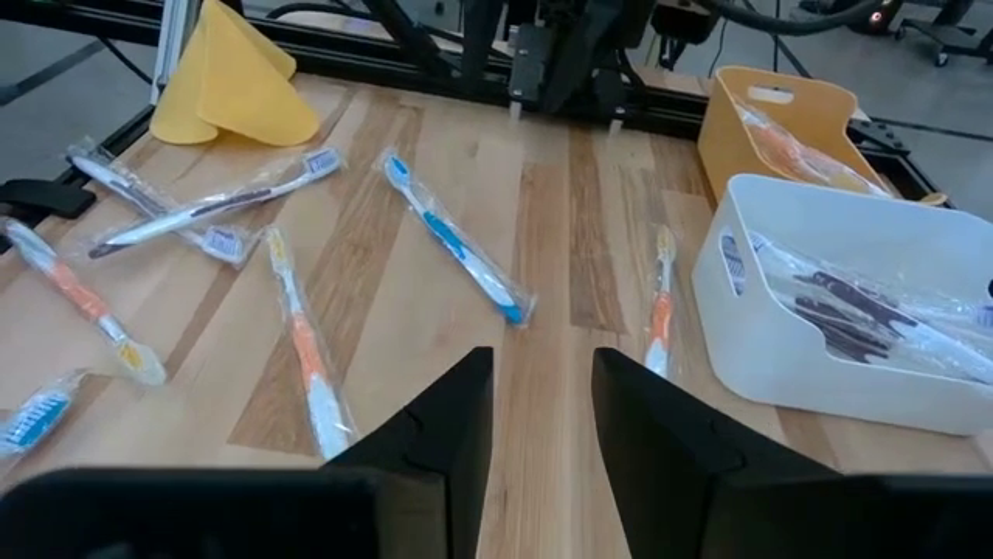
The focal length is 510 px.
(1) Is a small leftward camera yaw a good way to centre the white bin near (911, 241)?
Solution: No
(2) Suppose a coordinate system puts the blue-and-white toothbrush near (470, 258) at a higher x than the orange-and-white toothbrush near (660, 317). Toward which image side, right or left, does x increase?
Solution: Left
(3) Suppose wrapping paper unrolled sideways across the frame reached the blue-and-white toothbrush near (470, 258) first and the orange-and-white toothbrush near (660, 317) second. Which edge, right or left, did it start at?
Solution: Left
